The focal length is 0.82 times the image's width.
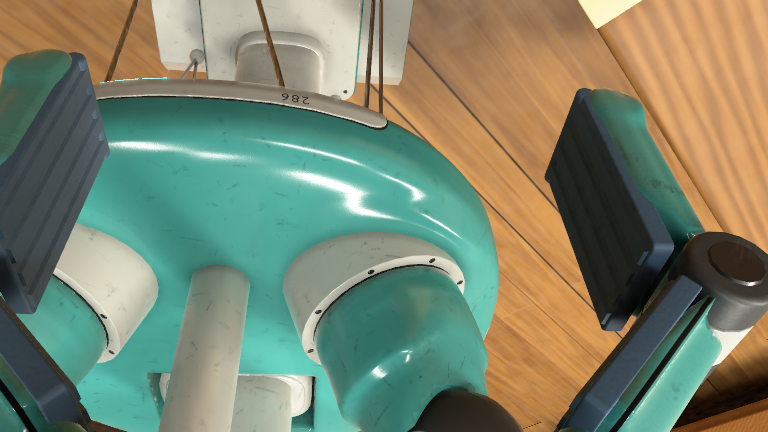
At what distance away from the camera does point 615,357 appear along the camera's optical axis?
8.5cm

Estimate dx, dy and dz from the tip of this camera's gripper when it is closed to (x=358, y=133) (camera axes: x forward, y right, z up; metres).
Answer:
(0.367, -0.010, 0.044)

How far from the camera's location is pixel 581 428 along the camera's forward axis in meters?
0.084

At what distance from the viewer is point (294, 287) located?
1.788ft

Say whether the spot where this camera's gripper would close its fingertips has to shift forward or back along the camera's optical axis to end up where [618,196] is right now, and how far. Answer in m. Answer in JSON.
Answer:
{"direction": "back", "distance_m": 0.024}

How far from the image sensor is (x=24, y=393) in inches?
2.85

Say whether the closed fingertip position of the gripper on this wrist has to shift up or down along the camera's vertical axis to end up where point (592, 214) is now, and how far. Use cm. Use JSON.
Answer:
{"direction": "down", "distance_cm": 2.1}

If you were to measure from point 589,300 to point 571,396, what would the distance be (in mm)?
685

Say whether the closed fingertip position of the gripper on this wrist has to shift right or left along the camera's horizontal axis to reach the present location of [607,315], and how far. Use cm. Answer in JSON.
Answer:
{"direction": "right", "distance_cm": 5.0}

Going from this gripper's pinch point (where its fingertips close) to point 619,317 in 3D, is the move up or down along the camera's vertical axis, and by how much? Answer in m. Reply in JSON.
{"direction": "down", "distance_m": 0.039}

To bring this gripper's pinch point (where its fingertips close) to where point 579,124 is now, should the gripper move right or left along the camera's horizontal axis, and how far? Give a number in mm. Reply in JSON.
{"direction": "right", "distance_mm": 49}

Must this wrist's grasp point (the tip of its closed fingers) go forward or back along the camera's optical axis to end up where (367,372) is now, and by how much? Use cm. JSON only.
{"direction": "forward", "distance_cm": 33.9}

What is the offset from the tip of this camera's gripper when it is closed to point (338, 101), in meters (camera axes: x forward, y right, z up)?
(0.388, -0.028, 0.073)

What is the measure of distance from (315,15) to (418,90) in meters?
0.447

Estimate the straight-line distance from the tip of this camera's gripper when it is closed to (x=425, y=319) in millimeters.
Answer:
368

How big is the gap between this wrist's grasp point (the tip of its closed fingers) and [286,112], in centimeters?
36.7

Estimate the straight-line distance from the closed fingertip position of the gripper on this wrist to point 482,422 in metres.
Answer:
0.360

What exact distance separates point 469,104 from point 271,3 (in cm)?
62.1

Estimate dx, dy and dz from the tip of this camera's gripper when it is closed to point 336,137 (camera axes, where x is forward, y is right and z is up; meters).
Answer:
(0.356, -0.027, 0.040)

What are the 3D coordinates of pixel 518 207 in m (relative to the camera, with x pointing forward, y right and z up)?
(1.874, 0.396, 0.025)
